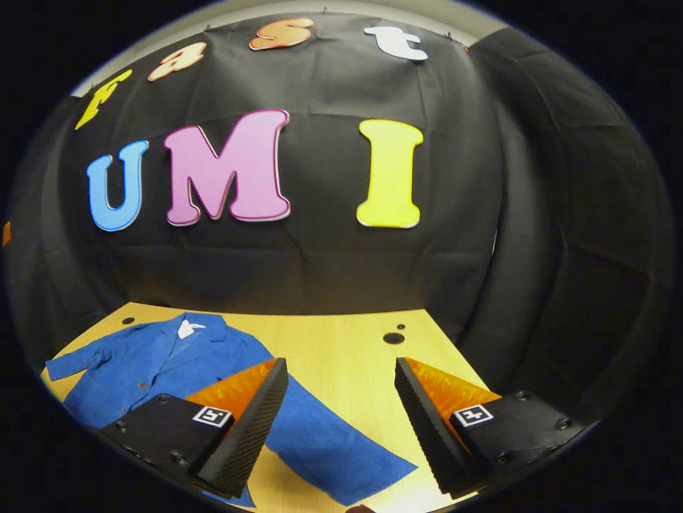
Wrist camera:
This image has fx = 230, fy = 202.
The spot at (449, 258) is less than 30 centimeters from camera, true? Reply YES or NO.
NO
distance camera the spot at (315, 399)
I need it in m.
Close to 0.324 meters.
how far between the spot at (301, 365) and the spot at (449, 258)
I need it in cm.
Roughly 48.9 centimeters in a straight line.
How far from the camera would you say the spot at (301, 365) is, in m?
Close to 0.423 meters.
